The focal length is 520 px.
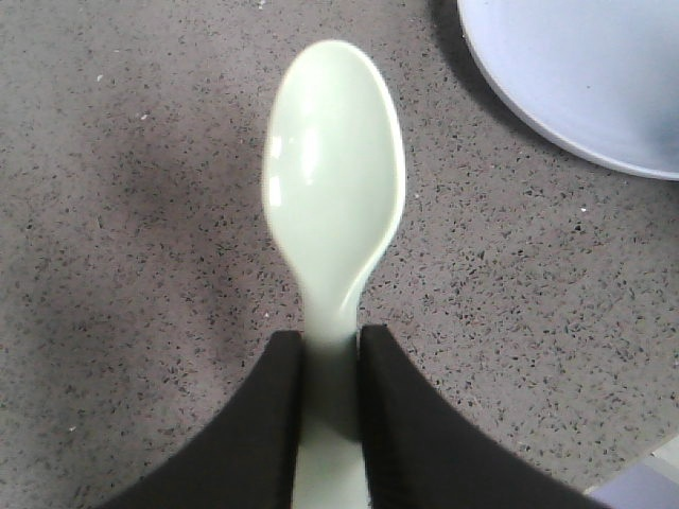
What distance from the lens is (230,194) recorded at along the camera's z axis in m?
0.288

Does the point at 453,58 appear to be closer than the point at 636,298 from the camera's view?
No

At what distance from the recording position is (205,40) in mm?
323

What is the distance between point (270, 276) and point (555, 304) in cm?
14.8

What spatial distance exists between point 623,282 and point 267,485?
10.59 inches

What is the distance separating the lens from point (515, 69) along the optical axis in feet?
0.984

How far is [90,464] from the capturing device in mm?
242

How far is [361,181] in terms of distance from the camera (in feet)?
0.390

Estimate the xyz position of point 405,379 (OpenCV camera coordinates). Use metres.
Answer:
(0.014, 0.026, 0.092)

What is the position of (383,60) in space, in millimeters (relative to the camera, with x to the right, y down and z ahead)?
(36, -104, 319)

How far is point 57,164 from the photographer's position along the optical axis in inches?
11.52

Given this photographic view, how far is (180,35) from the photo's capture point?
0.324 meters

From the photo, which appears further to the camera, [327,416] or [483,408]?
[483,408]

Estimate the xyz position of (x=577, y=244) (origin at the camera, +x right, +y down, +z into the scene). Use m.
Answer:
(0.136, 0.006, 0.283)

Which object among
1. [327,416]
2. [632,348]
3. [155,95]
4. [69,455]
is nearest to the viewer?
[327,416]

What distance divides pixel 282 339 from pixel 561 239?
0.728ft

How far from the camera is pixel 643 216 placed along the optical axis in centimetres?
28.8

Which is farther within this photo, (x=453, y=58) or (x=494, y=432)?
(x=453, y=58)

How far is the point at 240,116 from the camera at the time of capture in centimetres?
30.6

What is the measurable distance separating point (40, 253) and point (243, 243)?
104 millimetres

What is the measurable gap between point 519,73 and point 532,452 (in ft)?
0.662

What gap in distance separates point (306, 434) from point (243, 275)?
17.1 cm

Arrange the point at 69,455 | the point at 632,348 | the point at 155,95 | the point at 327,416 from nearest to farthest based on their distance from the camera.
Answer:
the point at 327,416 → the point at 69,455 → the point at 632,348 → the point at 155,95
